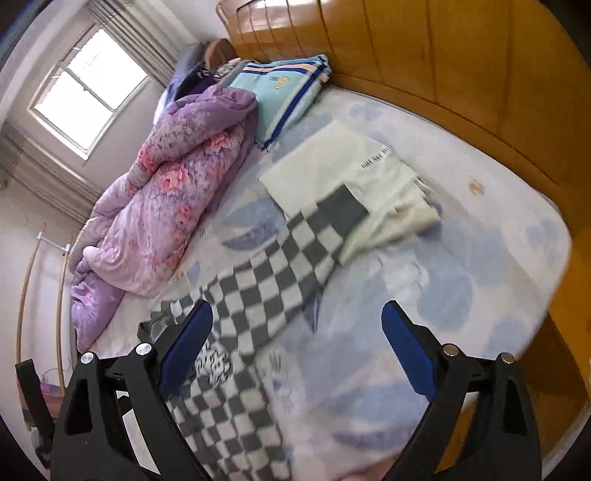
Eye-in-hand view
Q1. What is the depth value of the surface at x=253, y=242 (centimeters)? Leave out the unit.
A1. 57.7

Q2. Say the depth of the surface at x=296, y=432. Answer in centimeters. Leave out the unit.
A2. 34.1

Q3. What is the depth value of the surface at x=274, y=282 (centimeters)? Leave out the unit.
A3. 49.1

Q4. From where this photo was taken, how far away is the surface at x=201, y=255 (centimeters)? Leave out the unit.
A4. 64.9

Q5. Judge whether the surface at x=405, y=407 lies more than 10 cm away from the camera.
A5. Yes.

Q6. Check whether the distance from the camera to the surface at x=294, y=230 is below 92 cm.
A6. Yes.

